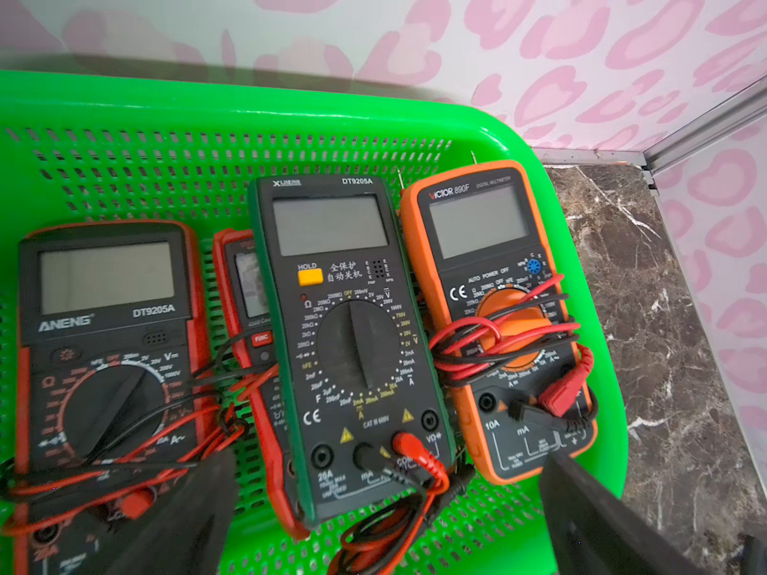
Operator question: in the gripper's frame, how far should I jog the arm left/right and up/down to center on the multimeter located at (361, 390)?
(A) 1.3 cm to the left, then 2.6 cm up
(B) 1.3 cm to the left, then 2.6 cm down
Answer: (B)
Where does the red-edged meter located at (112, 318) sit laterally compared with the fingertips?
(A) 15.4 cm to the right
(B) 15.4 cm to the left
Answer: (B)
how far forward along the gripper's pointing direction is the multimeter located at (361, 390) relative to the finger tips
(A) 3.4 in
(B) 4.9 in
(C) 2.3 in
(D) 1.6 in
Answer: (C)
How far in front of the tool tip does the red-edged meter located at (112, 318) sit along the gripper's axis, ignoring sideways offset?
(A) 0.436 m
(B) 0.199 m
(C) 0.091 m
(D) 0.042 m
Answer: (C)
